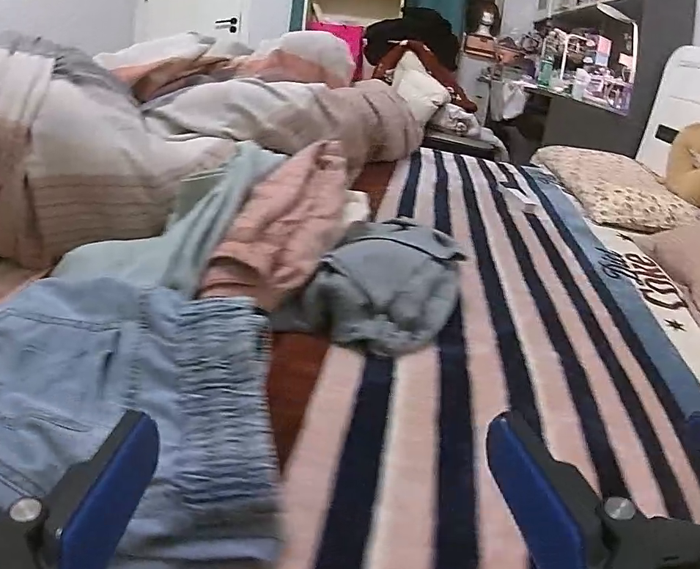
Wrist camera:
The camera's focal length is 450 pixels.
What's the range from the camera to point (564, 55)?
Close to 1.963 meters.
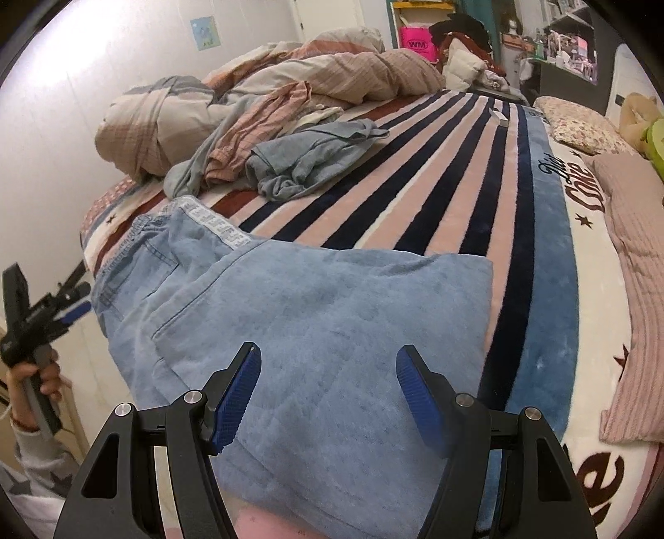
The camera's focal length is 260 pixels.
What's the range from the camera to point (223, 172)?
Close to 0.399 meters.
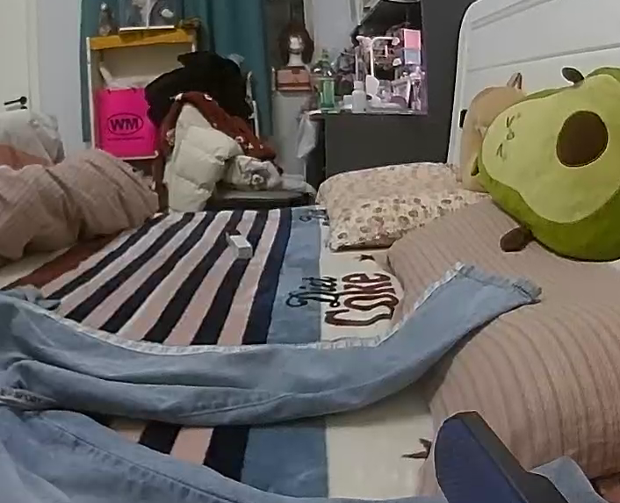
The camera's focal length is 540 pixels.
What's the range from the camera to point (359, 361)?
Close to 0.526 meters.
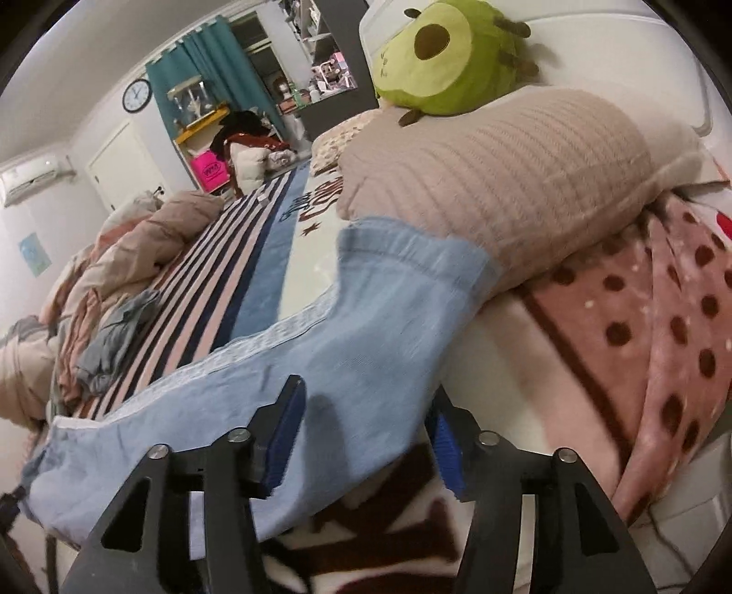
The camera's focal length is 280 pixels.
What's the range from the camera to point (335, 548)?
Close to 0.099 meters.
